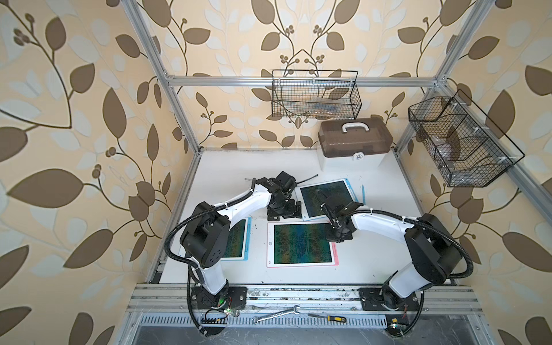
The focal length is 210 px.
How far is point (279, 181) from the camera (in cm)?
72.6
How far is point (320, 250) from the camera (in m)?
0.869
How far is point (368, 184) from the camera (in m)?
1.076
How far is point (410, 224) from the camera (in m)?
0.497
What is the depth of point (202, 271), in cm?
54.6
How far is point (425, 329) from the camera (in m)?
0.700
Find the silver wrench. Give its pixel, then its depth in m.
(255, 320), 0.721 m
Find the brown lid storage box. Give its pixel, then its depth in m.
(343, 147), 1.094 m
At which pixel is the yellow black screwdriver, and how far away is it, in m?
(334, 318), 0.714 m
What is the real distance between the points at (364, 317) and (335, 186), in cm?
54.5
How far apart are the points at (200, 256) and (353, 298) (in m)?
0.594
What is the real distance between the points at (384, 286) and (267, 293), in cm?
40.3
